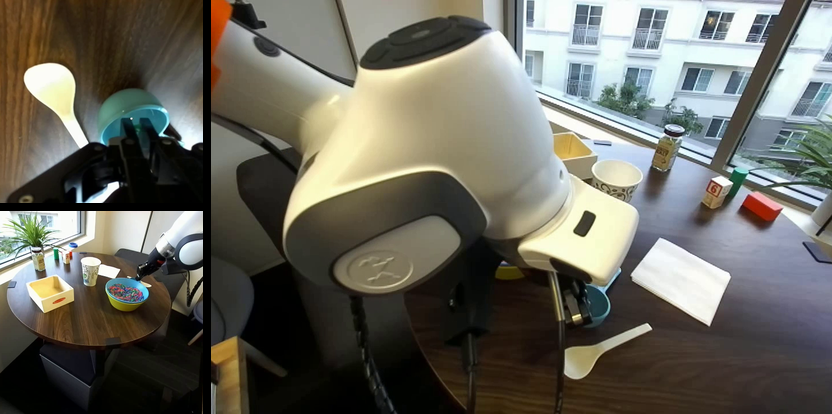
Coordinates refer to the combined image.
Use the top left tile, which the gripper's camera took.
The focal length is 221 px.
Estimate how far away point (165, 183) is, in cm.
11.0
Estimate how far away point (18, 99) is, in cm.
19.2
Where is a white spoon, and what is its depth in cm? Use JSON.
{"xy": [53, 87], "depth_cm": 17.7}
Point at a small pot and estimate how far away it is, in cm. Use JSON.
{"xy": [124, 100], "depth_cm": 16.7}
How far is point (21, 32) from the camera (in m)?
0.151
